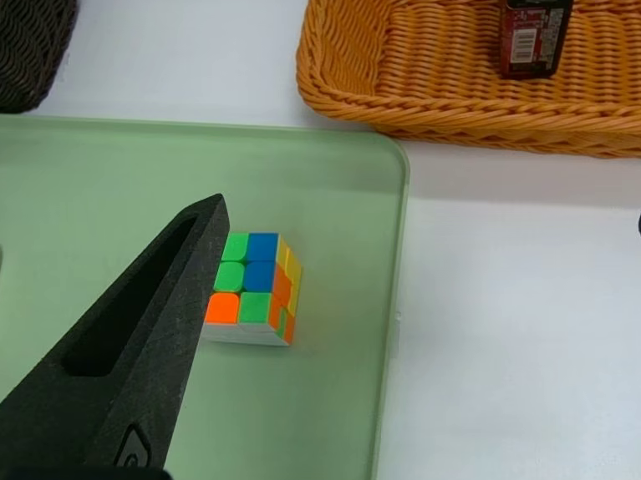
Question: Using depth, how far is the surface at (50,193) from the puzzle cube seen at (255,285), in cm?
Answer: Estimated: 22.0 centimeters.

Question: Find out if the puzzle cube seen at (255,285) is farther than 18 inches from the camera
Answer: No.

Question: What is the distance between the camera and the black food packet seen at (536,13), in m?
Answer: Close to 0.327 meters.

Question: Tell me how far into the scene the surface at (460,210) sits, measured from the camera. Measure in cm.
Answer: It's 37.2 centimeters away.

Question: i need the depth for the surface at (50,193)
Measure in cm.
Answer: The camera is 44.2 centimeters from the surface at (50,193).

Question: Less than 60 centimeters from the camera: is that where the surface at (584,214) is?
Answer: Yes.

